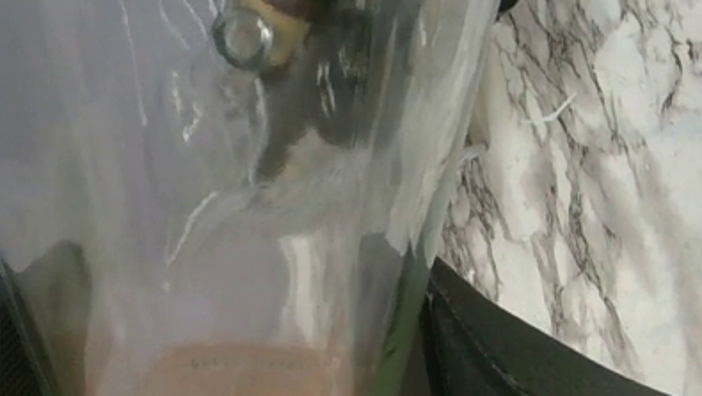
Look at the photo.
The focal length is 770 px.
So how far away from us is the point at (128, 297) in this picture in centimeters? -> 10
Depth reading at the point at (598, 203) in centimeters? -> 33
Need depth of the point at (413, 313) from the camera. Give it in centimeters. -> 12
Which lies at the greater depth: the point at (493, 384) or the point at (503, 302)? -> point at (503, 302)
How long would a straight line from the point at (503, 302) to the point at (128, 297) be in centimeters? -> 33
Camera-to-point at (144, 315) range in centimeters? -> 10
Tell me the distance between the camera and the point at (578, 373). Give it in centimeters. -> 9
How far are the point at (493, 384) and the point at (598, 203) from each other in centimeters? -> 27
